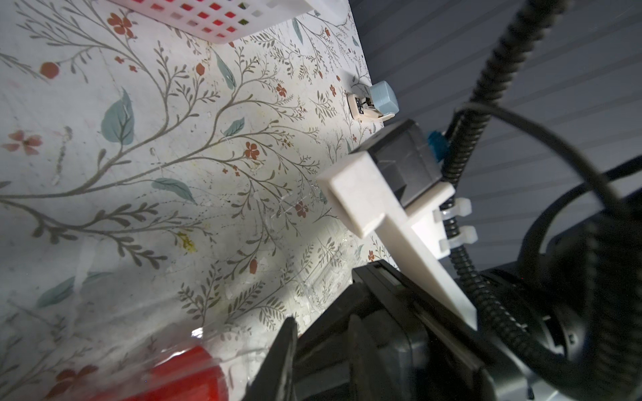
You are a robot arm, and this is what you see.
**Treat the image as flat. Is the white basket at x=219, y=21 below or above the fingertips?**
The white basket at x=219, y=21 appears above the fingertips in the image.

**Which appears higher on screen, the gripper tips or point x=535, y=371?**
The gripper tips are higher in the photo.

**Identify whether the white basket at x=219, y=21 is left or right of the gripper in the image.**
For the white basket at x=219, y=21, it's left.

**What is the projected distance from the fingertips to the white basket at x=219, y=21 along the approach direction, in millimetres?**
Still 127mm.

